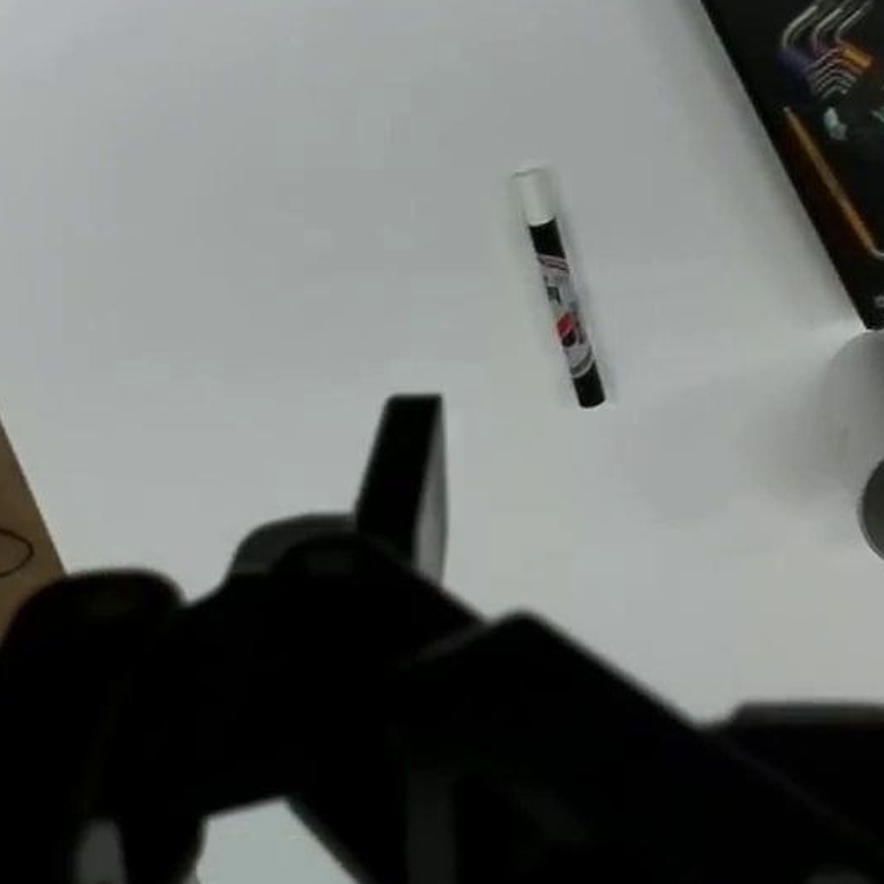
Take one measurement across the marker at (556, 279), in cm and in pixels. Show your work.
Actual span: about 14.7 cm
Endpoints: (526, 168), (592, 406)
Apparent span = sqrt((592 - 526)^2 + (406 - 168)^2) = 247 px
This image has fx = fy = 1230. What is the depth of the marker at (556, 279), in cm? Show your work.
Distance = focal length * actual span / apparent span = 1230 * 14.7 / 247 = 73.2 cm
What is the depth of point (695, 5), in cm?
63.4
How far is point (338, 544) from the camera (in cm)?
11.6
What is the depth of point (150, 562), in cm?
78.2
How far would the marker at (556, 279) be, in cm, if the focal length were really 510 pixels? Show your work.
Distance = focal length * actual span / apparent span = 510 * 14.7 / 247 = 30.4 cm
